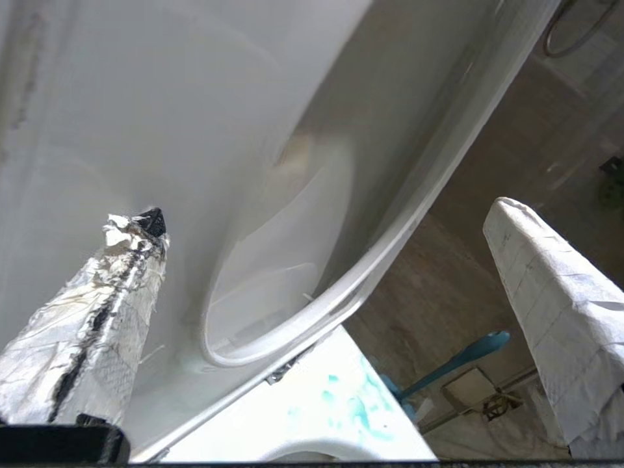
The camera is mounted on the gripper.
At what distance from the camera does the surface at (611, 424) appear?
Approximately 0.076 m.
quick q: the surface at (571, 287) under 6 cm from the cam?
no
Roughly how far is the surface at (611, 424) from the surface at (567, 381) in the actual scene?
Roughly 0.013 m.
